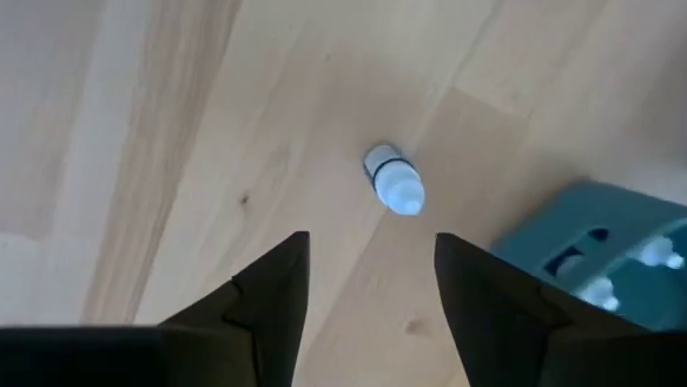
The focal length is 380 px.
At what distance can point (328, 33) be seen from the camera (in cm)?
15.4

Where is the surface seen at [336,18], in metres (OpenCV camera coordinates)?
(-0.003, -0.070, 0.152)

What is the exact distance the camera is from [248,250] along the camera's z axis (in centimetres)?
18.8

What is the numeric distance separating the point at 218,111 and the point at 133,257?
3.28 inches

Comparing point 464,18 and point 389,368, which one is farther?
point 389,368

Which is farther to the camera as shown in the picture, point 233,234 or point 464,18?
point 233,234

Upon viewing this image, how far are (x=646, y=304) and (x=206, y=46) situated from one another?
283 millimetres

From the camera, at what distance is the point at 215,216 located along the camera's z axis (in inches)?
7.04

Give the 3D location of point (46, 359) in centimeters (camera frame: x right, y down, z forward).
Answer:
(-2.6, 1.5, 3.4)

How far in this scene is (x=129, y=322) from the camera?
0.20 m

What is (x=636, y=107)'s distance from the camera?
0.606ft

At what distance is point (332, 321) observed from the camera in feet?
0.69

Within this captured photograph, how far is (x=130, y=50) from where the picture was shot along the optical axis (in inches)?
5.80

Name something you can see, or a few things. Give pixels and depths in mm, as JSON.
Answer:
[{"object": "dropper bottle", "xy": [392, 181], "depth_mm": 143}]

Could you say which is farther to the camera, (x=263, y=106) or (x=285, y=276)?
(x=263, y=106)

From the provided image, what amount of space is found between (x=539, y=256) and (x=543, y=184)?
0.04 m

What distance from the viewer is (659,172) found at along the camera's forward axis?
0.661 ft

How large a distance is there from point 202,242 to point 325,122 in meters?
0.08
